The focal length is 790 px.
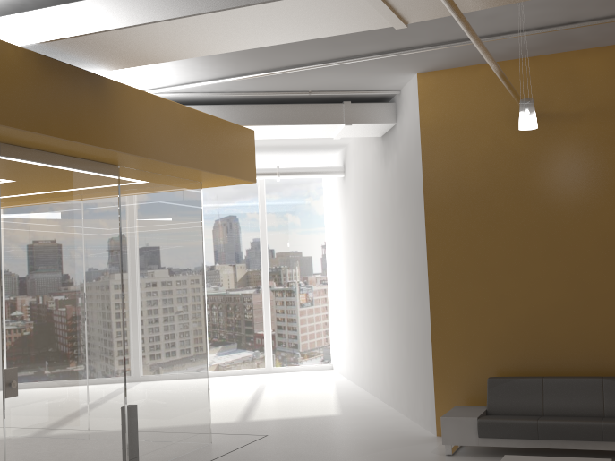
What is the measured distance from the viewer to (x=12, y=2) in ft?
22.9

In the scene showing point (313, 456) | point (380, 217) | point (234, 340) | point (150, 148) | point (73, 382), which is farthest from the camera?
point (234, 340)

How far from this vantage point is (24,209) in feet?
23.6

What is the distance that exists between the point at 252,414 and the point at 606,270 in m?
5.66

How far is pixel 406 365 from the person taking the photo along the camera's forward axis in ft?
36.1

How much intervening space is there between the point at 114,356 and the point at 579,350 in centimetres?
519

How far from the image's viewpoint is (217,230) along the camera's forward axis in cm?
1755

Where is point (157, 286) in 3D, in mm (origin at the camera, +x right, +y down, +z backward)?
(-1707, 641, -9037)

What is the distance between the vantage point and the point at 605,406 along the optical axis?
847cm

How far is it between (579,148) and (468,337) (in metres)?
2.58

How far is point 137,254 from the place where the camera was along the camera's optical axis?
8.73m

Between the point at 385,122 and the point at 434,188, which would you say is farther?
the point at 385,122

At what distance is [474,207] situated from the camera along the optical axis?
9.60m

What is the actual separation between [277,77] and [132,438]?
15.1 ft

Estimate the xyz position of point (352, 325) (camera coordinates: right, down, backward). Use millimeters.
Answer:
(852, 1804, -15063)

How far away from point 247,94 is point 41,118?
4.16 meters

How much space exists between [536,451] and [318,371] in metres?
9.05

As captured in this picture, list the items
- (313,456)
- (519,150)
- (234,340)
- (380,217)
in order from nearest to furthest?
(313,456), (519,150), (380,217), (234,340)

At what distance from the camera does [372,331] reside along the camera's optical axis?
13.2 meters

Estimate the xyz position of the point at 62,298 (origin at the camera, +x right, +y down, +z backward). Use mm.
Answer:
(-2329, 647, -7573)

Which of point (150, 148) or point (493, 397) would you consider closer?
point (150, 148)

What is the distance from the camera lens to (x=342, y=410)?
12.0 metres

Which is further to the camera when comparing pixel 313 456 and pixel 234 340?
pixel 234 340
